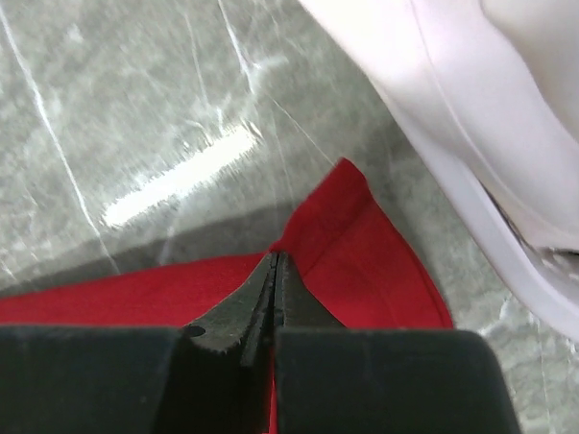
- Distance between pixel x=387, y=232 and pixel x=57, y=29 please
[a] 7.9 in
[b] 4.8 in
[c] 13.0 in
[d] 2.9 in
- [a]
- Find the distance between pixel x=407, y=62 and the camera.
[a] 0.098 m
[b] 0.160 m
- [a]
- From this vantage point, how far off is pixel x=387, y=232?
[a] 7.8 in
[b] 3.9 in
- [a]
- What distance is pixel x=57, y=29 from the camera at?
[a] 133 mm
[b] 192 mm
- [b]
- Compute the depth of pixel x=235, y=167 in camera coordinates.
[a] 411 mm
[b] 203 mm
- [b]
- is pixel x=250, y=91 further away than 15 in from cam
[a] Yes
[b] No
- [b]
